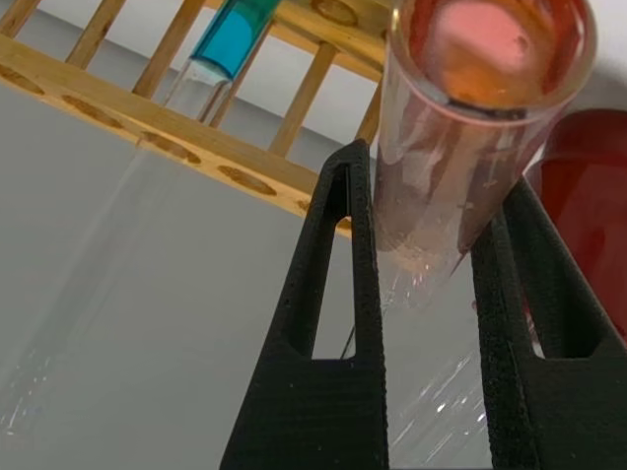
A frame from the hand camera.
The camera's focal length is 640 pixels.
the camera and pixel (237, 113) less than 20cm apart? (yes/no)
no
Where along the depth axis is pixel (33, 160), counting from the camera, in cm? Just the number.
42.8
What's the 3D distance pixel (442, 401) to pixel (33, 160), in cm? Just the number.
31.3
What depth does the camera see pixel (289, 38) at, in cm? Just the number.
27.5
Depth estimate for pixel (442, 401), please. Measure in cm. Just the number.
42.6
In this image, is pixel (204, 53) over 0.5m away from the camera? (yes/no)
no
